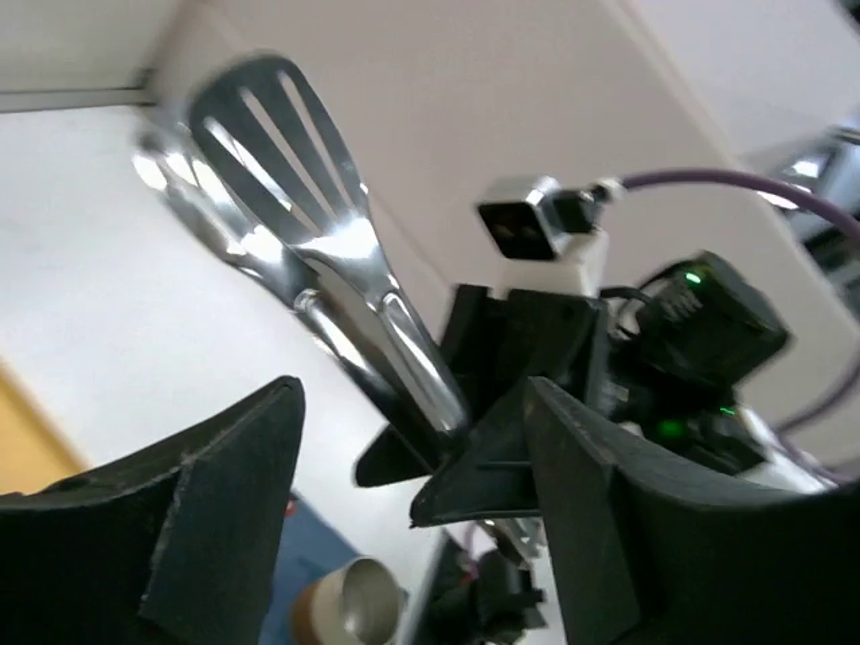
- What distance along the pointing axis separates the jaws from the yellow tray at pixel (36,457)? [centimetres]
- around 10 cm
- How much left-right adjustment before the fingers are lined up with the yellow tray? [centimetres]
- left by 30 cm
